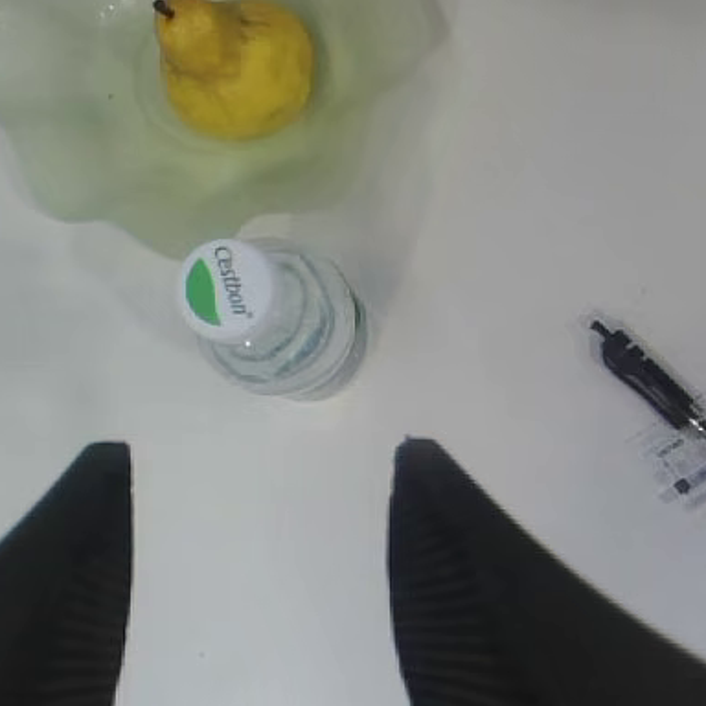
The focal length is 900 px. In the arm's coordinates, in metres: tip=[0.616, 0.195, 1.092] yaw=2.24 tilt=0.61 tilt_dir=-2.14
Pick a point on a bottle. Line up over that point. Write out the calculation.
Bottle: at (274, 315)
Going straight down, the gripper lands at: (396, 473)
Offset right in the image ≈ -0.025 m
Offset up in the image ≈ 0.049 m
Image right, in the arm's axes = (cos(yaw), sin(yaw)) = (cos(2.24), sin(2.24)) = (-0.620, 0.784)
Image up, in the arm's axes = (-sin(yaw), cos(yaw)) = (-0.784, -0.620)
Move = offset right × image right + offset up × image up = -0.025 × (-0.620, 0.784) + 0.049 × (-0.784, -0.620) = (-0.023, -0.050) m
New position = tip + move = (0.616, 0.195) + (-0.023, -0.050) = (0.593, 0.145) m
Distance to move = √((-0.023)² + (-0.050)²) = 0.055 m
Lined up before moving (within 0.02 m)? 0.055 ≥ 0.02, so no
